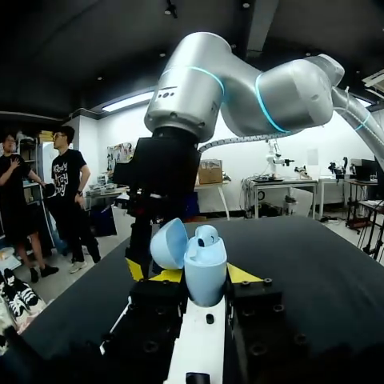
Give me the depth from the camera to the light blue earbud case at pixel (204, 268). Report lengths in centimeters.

8.0 centimeters or so.

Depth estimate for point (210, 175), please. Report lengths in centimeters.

Roughly 241.5 centimeters from the viewpoint.

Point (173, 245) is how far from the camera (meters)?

Close to 0.093 meters.

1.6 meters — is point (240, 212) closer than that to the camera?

No

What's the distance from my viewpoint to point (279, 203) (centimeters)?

Estimated at 286.5 centimeters.

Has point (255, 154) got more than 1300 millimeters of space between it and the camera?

Yes

